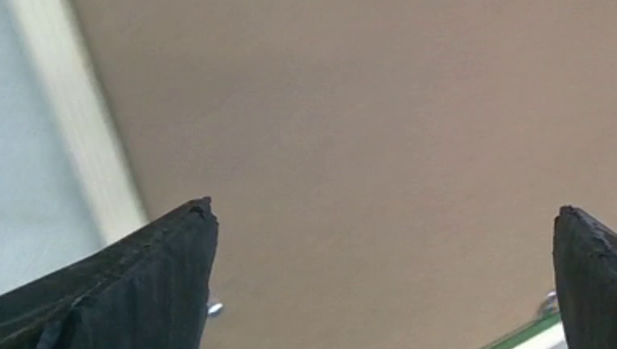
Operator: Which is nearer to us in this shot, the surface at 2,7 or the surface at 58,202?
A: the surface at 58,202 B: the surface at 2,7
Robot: B
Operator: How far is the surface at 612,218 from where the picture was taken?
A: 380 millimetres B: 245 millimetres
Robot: A
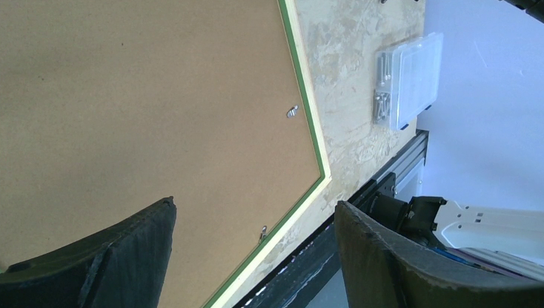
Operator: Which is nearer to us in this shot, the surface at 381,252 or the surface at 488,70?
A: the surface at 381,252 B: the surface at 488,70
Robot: A
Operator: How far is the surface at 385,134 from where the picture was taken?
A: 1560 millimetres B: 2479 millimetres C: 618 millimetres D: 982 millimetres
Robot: C
